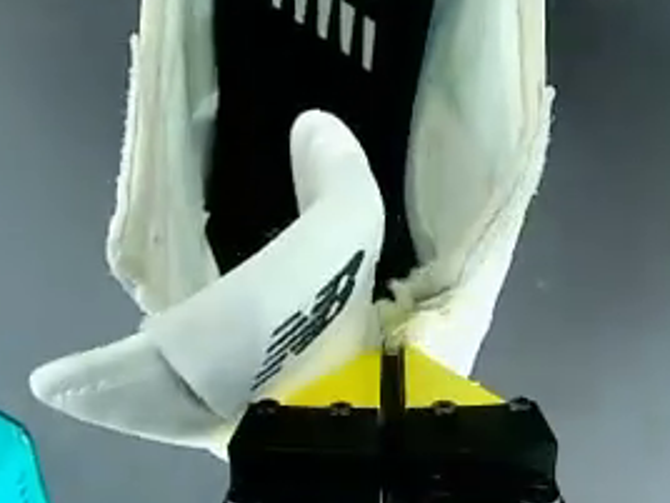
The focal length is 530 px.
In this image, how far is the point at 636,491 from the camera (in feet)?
0.909

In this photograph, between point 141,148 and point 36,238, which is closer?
point 141,148

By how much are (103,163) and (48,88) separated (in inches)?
1.55

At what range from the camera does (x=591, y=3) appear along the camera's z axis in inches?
6.10

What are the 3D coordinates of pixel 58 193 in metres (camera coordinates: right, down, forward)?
(-0.121, -0.020, 0.208)

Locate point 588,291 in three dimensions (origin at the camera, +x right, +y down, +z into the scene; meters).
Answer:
(0.107, 0.021, 0.209)

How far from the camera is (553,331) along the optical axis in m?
0.219

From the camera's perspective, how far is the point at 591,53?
0.536 feet

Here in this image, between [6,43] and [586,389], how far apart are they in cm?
30.7

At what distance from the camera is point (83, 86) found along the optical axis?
18.5 centimetres

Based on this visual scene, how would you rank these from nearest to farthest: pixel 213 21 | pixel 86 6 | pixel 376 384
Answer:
1. pixel 376 384
2. pixel 213 21
3. pixel 86 6

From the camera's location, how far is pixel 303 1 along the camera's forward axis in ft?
0.419

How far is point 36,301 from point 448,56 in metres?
0.227

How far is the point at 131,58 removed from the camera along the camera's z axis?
0.586ft

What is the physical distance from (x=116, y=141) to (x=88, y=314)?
9.1 cm

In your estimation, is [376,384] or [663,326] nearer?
[376,384]

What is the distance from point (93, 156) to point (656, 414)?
0.304 meters

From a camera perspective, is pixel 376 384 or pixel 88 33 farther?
pixel 88 33

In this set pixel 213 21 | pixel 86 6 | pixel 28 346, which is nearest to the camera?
pixel 213 21

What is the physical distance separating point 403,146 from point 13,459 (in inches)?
12.13

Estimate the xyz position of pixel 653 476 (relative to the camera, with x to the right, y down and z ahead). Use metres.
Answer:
(0.192, 0.154, 0.270)

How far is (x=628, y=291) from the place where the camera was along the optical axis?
208 millimetres

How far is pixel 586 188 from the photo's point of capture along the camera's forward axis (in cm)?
18.8
